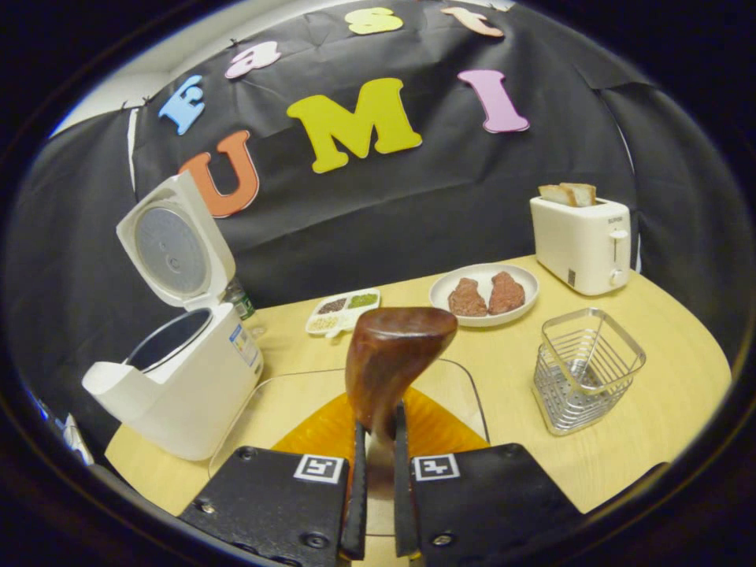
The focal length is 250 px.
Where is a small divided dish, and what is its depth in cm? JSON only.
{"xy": [342, 311], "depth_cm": 56.9}
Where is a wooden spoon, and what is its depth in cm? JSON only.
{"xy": [391, 358], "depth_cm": 8.0}
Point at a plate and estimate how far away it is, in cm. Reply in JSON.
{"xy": [485, 287], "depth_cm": 49.1}
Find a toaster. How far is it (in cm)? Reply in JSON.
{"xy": [583, 232], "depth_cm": 28.8}
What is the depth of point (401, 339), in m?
0.077
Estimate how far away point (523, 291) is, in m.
0.423
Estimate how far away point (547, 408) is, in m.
0.185
